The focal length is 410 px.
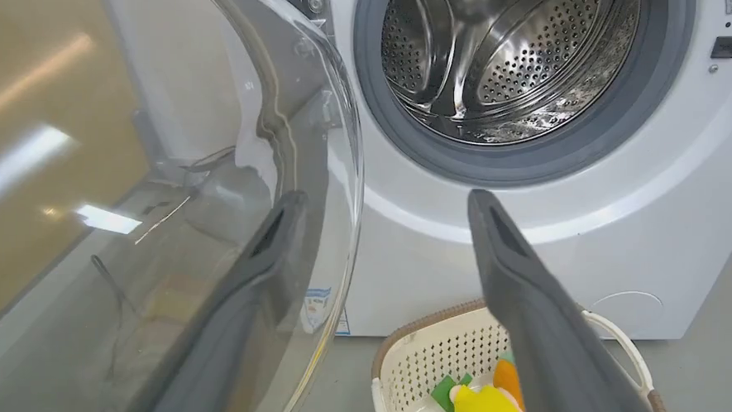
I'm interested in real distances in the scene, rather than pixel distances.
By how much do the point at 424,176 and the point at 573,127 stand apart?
194 millimetres

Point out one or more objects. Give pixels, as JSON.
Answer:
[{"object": "door", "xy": [77, 138]}]

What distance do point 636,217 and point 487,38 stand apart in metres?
0.440

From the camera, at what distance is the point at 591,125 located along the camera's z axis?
456 millimetres

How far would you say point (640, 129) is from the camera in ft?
1.409

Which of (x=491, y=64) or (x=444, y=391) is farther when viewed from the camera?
(x=491, y=64)

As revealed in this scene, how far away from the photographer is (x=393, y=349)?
52.9 centimetres

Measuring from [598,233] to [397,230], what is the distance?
10.15 inches

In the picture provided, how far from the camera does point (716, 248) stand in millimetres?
489

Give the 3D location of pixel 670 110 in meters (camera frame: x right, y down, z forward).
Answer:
(0.335, -0.104, 0.410)

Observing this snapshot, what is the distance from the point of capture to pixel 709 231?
18.67 inches

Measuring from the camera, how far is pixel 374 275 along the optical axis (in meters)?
0.588

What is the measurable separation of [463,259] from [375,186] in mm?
158

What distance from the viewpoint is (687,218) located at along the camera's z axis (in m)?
0.466

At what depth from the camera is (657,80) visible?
391 millimetres

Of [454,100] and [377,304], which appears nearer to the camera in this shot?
[377,304]

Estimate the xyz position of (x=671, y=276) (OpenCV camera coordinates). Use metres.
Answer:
(0.420, 0.099, 0.526)

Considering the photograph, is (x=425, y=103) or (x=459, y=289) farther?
(x=425, y=103)
